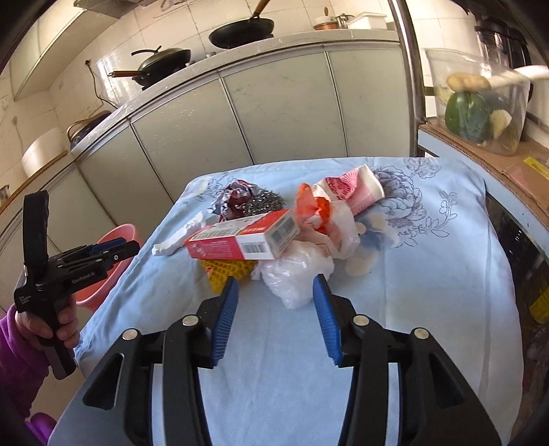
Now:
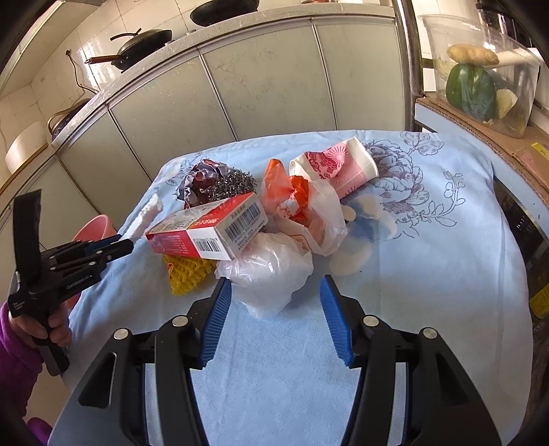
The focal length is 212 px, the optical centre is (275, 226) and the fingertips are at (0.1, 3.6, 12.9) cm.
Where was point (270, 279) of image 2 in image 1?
[304, 274]
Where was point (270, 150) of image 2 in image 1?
[292, 174]
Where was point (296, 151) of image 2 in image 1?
[315, 175]
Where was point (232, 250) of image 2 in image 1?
[275, 252]
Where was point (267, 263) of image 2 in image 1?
[301, 262]
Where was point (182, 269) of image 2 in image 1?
[221, 271]
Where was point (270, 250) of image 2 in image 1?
[303, 252]
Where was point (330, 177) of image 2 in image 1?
[346, 198]
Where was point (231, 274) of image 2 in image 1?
[273, 271]
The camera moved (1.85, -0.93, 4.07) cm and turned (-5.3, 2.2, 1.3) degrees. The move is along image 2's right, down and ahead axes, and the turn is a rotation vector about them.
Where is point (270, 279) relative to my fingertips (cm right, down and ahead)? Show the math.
In image 1: (304, 274)
Lens distortion: small
With the camera's turn undone = (304, 274) rotated by (5.3, -2.2, -1.3) degrees = (296, 253)
Parallax in x = 296 - 270 = 26 px
Pixels from centre = 296 - 275 = 21 px
Depth = (focal length * move right - pixels from centre * move ahead) / parallax = (212 * 1.85 - 21 * 4.07) / 26 = (392.2 - 85.47) / 26 = 306.73 / 26 = 11.8 cm
Right of the camera = (x - centre x) * depth / focal length = (270 - 275) * 11.8 / 212 = -0.3 cm
Down from the camera = (y - centre y) * depth / focal length = (279 - 226) * 11.8 / 212 = 3.0 cm
Offset = (right, down, depth) - fingertips = (-0.3, 3.0, 11.8) - (0.1, 3.6, 12.9) = (-0.4, -0.6, -1.1) cm
Between the fingers? yes
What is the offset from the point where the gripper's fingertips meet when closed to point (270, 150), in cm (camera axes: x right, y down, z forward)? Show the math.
In image 1: (292, 174)
Lens distortion: small
With the camera's turn undone = (292, 174) rotated by (5.3, -2.2, -1.3) degrees = (283, 153)
Parallax in x = 283 - 270 = 13 px
Pixels from centre = 283 - 275 = 8 px
Depth = (focal length * move right - pixels from centre * move ahead) / parallax = (212 * 1.85 - 8 * 4.07) / 13 = (392.2 - 32.56) / 13 = 359.64 / 13 = 27.7 cm
Right of the camera: about -0.7 cm
Down from the camera: about -10.4 cm
Offset = (right, down, depth) - fingertips = (-0.7, -10.4, 27.7) - (0.1, 3.6, 12.9) = (-0.8, -14.0, 14.8) cm
Between the fingers? no
